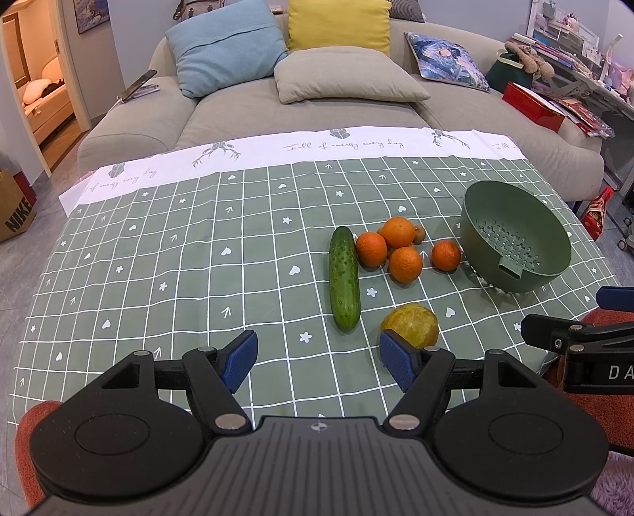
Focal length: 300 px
Query: If a fog effect that thickens with distance were added to this image, which of the green colander at pixel (x=514, y=241) or the yellow-green fruit at pixel (x=412, y=321) would look more washed out?
Result: The green colander
Query: Of the green colander at pixel (x=514, y=241) and the yellow-green fruit at pixel (x=412, y=321), how many sit further right in the photo than the yellow-green fruit at pixel (x=412, y=321): none or one?
Result: One
Query: Is the claim 'the green colander at pixel (x=514, y=241) is nearer the camera than the yellow-green fruit at pixel (x=412, y=321)' false?
Result: Yes
Query: If this photo were flipped upside down, would the yellow-green fruit at pixel (x=412, y=321) appear above the green colander at pixel (x=514, y=241)?
Result: Yes
Query: If the green colander at pixel (x=514, y=241) and the cucumber at pixel (x=342, y=255) traded places, would the cucumber at pixel (x=342, y=255) end up to the right or left of the green colander at pixel (x=514, y=241)?
Result: Right
